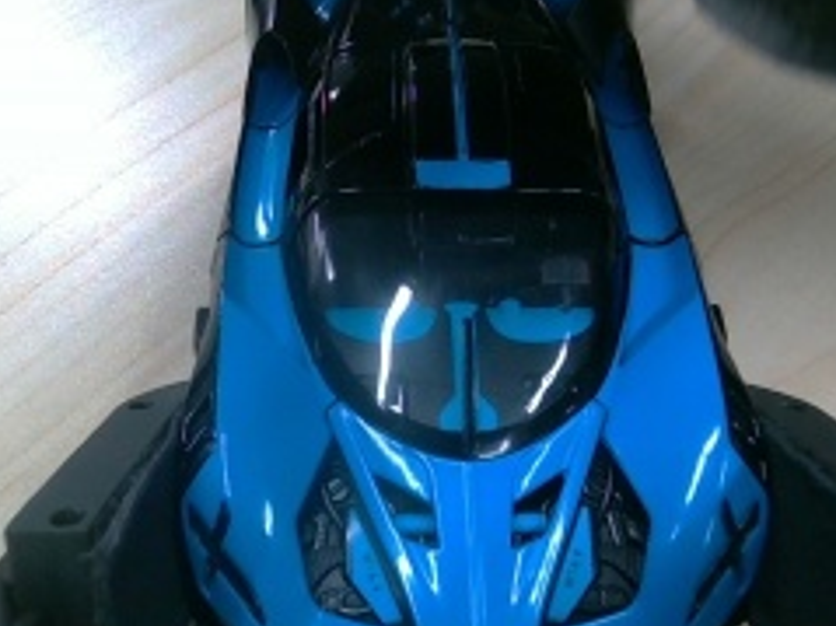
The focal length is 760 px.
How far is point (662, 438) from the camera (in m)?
0.079
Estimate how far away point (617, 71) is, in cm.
10.2
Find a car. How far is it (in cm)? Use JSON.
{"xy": [477, 463], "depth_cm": 7.8}
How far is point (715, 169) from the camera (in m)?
0.143
